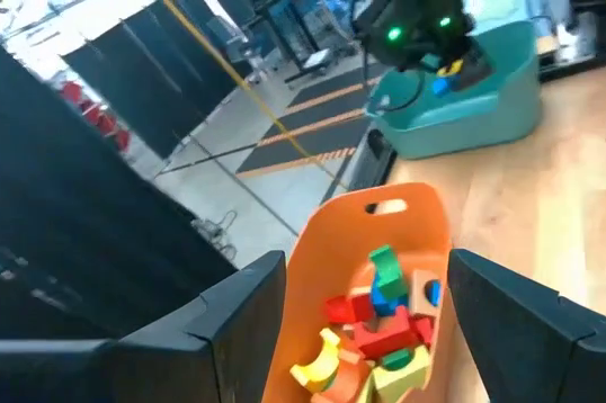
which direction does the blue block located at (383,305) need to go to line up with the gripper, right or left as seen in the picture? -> Left
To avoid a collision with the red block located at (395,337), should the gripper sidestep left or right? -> Left
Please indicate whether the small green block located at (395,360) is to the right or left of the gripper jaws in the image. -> Right
